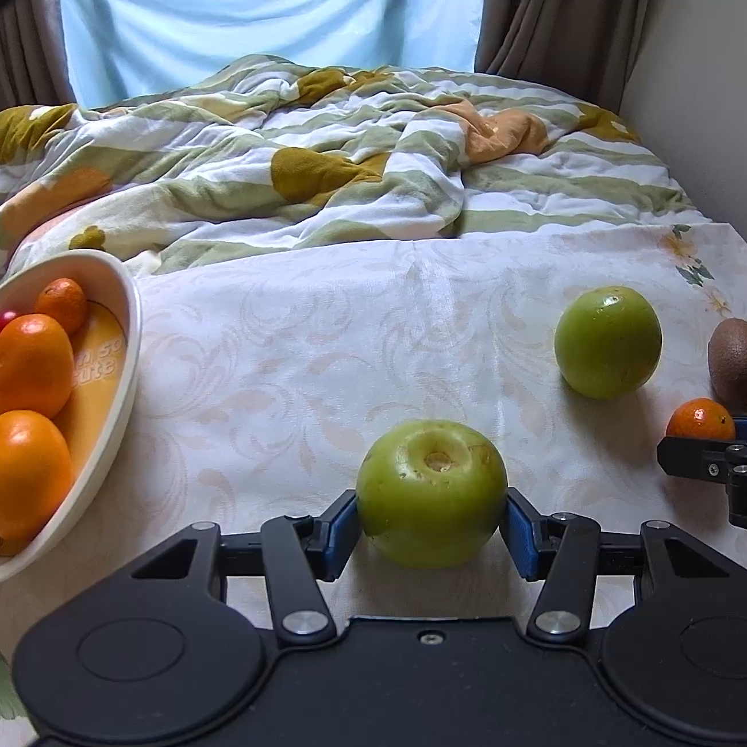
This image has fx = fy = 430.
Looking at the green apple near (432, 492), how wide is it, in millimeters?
Looks like 45 millimeters.
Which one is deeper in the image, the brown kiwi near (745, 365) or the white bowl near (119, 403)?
I think the brown kiwi.
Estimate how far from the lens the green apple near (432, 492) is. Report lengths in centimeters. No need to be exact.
It's 12 centimeters away.
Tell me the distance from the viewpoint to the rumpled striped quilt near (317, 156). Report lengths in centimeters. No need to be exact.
Estimated at 51 centimeters.
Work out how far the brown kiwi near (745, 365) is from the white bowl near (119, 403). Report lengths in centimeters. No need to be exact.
Estimated: 29 centimeters.
